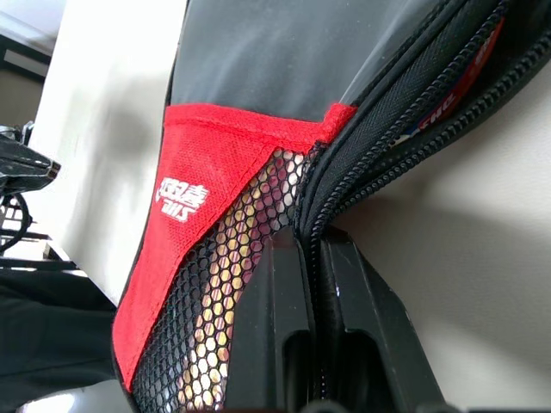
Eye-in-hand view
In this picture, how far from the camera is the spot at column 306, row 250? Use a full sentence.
The depth of the spot at column 306, row 250 is 8.3 centimetres.
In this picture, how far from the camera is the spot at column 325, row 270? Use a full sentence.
The depth of the spot at column 325, row 270 is 7.3 centimetres.
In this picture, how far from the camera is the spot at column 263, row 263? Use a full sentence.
The depth of the spot at column 263, row 263 is 7.5 centimetres.
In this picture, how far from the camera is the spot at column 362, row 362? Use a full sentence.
The depth of the spot at column 362, row 362 is 6.2 centimetres.
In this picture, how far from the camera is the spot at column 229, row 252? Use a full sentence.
The depth of the spot at column 229, row 252 is 10.6 centimetres.
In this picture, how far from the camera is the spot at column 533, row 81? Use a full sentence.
The depth of the spot at column 533, row 81 is 8.0 centimetres.
